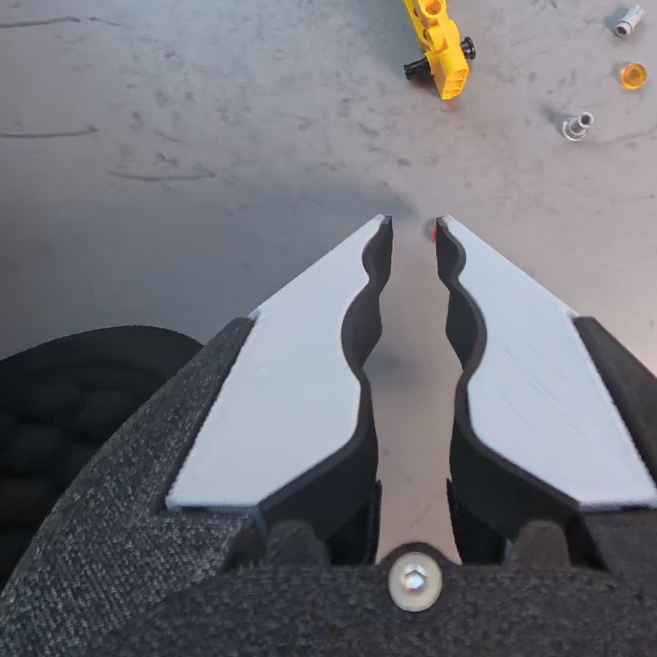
**distance from the surface at x=462, y=654 to the surface at x=367, y=425 in millimetres?**
33 millimeters

**What's the depth of the surface at x=423, y=446 in this frame in millimetres?**
166 millimeters

**Depth difference? the surface at x=532, y=54 vs. the surface at x=462, y=654. Report lengths in millimetres.**
95 millimeters

**How far does the surface at x=246, y=254 lie from the point of view of this shot in millimetres?**
168 millimeters

**What's the camera depth reading for the surface at x=367, y=425 in millimetres?**
76 millimeters

**Which is farther away in this picture, the surface at x=128, y=212 or the surface at x=644, y=256?**
the surface at x=128, y=212

**In three-dimensional space, how far apart are the surface at x=246, y=254 and the surface at x=423, y=446 in millimetres?**
88 millimeters

**Please give distance of the surface at x=644, y=256 from the surface at x=532, y=54. Report lengths in millimetres.**
80 millimeters

